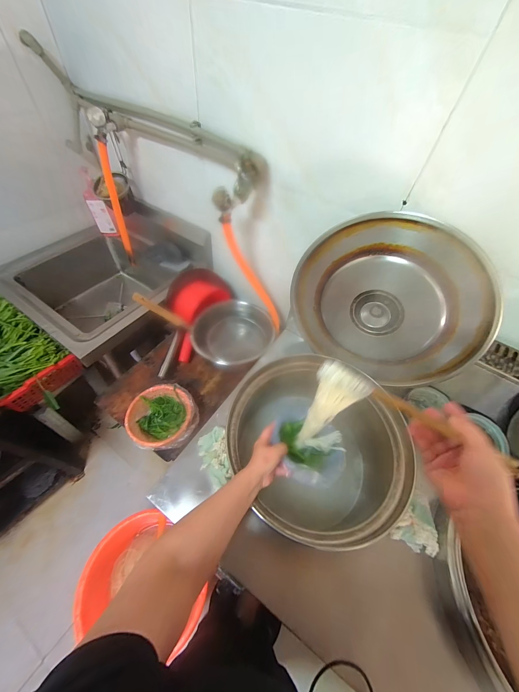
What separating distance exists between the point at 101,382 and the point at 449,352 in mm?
1410

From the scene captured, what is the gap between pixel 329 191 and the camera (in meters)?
0.675

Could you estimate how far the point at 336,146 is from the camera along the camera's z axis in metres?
0.607

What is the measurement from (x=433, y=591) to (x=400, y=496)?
0.179 meters

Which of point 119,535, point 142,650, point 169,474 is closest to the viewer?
point 142,650

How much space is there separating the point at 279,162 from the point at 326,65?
0.194 metres

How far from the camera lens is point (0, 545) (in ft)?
4.024

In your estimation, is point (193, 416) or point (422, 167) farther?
point (193, 416)

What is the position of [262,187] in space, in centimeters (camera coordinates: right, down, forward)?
(1.0, -44.1, 72.9)

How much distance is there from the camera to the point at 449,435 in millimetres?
336

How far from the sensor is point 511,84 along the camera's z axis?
41.1 centimetres

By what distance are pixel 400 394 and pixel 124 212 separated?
123.5cm

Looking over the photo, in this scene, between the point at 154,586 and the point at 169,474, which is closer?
the point at 154,586

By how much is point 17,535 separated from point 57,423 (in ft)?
1.929

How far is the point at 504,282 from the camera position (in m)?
0.584

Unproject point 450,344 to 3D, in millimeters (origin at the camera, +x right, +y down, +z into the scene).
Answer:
(426, -4, 584)

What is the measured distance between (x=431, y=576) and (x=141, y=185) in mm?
1568

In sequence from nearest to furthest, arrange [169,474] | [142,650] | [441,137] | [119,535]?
[142,650], [441,137], [169,474], [119,535]

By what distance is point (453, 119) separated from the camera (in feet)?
1.520

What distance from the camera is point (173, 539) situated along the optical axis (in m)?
0.363

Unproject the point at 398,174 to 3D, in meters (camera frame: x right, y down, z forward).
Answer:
(0.298, -0.369, 0.563)

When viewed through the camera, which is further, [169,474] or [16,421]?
[16,421]

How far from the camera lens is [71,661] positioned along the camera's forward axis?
9.32 inches
